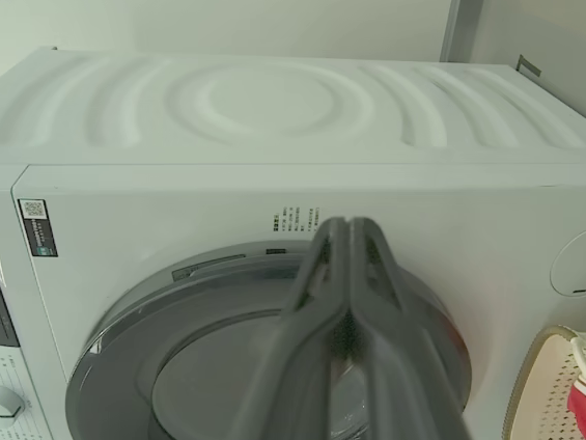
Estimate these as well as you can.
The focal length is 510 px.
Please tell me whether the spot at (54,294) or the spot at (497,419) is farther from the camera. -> the spot at (497,419)
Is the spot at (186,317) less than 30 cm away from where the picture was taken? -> no
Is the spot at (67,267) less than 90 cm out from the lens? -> yes
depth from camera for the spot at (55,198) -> 46.1 cm
